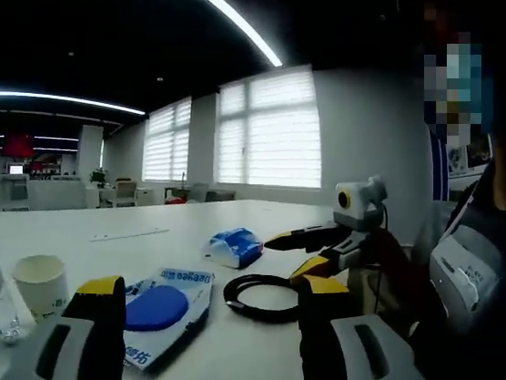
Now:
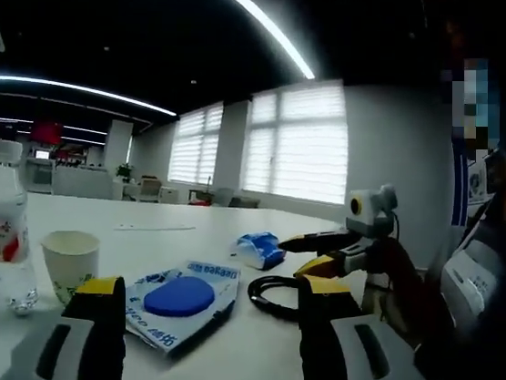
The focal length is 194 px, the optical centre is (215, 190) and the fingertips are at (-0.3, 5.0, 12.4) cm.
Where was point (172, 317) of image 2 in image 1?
[146, 332]
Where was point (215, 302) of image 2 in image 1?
[188, 311]
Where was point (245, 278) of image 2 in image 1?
[220, 280]
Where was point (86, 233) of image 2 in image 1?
[53, 256]
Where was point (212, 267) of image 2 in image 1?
[185, 273]
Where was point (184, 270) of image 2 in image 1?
[157, 278]
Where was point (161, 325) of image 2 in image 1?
[135, 342]
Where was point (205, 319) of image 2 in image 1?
[178, 332]
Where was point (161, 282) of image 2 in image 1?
[135, 294]
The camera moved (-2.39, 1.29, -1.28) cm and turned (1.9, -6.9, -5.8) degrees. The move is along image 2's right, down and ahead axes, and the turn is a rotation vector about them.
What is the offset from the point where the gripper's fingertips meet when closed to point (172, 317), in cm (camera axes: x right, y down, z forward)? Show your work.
In image 1: (146, 332)
Lens distortion: too large to triangulate
Depth by eye ~ 17.9 cm
Right of the camera ~ -4.9 cm
Down from the camera ~ 14.3 cm
Offset = (right, down, depth) - fingertips = (-4.9, 14.3, 17.9) - (-0.3, 5.0, 12.4) = (-4.6, 9.3, 5.5) cm
Between the fingers? no
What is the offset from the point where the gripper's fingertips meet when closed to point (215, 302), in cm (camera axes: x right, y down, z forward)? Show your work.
In image 1: (188, 311)
Lens distortion: too large to triangulate
Depth by eye ~ 22.0 cm
Right of the camera ~ -0.1 cm
Down from the camera ~ 14.4 cm
Offset = (right, down, depth) - fingertips = (-0.1, 14.4, 22.0) - (-0.3, 5.0, 12.4) = (0.2, 9.4, 9.6) cm
Between the fingers? no
